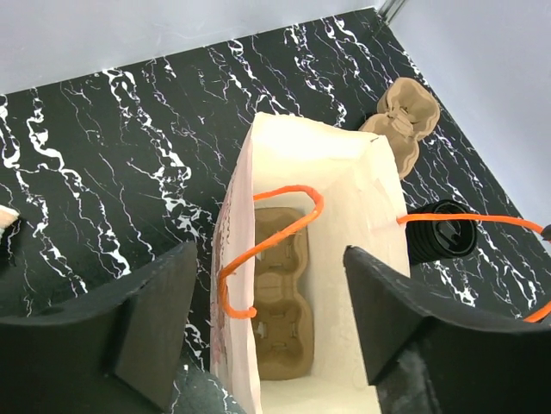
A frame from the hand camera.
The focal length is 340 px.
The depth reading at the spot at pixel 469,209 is 65.3 centimetres.
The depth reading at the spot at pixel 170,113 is 52.7 centimetres.
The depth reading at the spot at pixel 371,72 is 69.3 centimetres.
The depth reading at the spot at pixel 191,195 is 49.5 centimetres.
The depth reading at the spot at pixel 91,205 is 44.9 centimetres.
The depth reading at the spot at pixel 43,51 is 43.6 centimetres.
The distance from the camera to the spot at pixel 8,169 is 43.2 centimetres.
